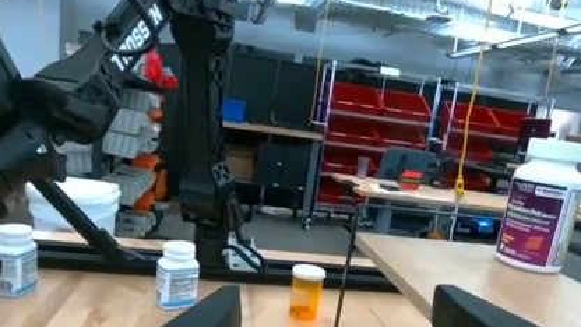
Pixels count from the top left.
Going to the white bottle near 546,180 and then back again, does the gripper move rightward first, in the camera's view? Format: JSON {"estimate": "yes"}
Would someone who claims the white bottle near 546,180 lies left of the image centre be mistaken? Format: JSON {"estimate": "yes"}
